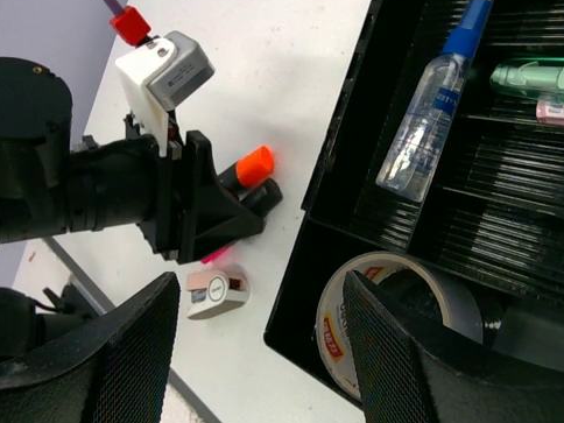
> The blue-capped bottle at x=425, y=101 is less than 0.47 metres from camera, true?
Yes.
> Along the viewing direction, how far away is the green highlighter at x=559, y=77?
Looks like 23.6 centimetres.
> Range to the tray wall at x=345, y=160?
It's 31.3 centimetres away.
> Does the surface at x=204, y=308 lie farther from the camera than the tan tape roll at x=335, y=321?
Yes.
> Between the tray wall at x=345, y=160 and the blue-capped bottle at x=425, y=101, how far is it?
6.3 centimetres
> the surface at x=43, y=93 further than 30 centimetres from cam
No.
